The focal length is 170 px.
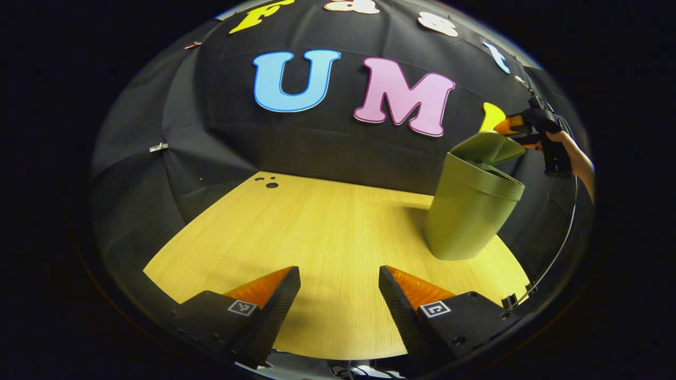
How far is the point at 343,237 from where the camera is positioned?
1.510 feet

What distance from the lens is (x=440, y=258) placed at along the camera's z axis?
39.9cm

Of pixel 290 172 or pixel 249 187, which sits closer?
pixel 249 187

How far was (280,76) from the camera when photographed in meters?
0.438

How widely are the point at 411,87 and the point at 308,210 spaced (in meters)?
0.620

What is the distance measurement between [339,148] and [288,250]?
0.464 meters

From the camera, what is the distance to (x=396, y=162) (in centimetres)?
65.1

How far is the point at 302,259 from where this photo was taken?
365 millimetres

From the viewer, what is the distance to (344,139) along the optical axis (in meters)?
0.610

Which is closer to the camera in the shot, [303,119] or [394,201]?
[303,119]

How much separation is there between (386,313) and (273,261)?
28.0cm

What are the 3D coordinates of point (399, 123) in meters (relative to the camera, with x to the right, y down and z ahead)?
(0.224, -0.303, 0.538)

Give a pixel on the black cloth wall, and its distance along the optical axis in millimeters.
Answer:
(222, 132), 576 millimeters

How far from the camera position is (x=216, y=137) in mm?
579

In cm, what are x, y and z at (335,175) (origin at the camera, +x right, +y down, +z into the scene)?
(-1.2, -10.3, 73.3)

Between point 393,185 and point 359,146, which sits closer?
point 359,146

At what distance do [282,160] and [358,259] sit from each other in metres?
0.559

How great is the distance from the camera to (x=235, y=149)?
2.152ft
